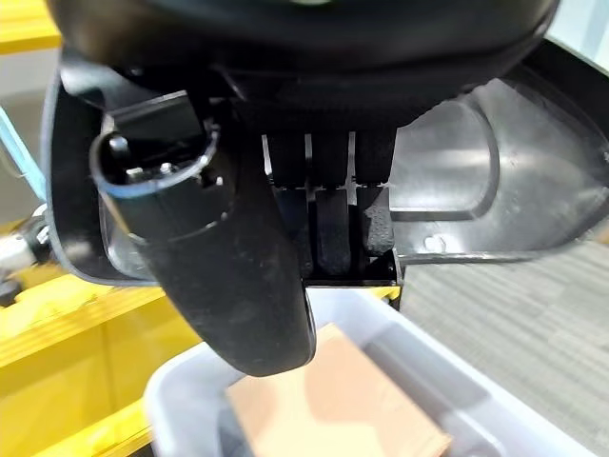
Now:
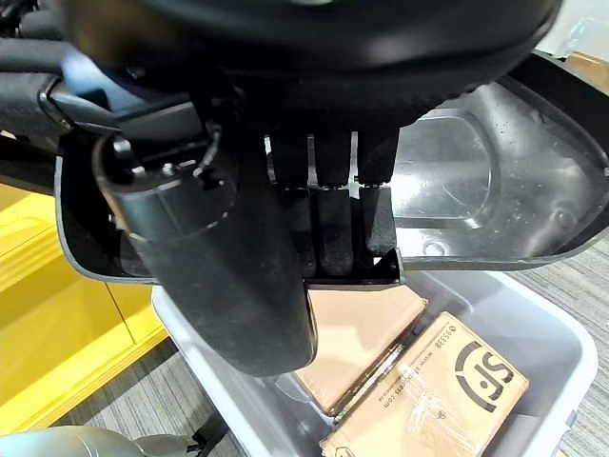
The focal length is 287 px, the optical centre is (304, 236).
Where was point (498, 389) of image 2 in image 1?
out of view
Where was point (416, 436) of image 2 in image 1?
out of view
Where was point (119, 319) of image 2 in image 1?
[106, 411]
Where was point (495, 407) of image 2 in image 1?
out of view
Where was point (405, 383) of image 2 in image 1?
out of view
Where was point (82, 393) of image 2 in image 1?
out of view
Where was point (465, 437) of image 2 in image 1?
out of view
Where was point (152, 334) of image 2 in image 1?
[134, 436]
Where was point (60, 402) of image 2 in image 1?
out of view
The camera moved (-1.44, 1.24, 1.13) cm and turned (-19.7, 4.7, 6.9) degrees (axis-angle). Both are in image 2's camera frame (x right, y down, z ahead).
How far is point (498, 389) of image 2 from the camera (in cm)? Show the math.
Same point in image 1: out of view, so can't triangulate
Estimated depth ≈ 42.9 cm
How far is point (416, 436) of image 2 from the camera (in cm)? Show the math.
Same point in image 1: out of view, so can't triangulate
Estimated depth ≈ 39.9 cm
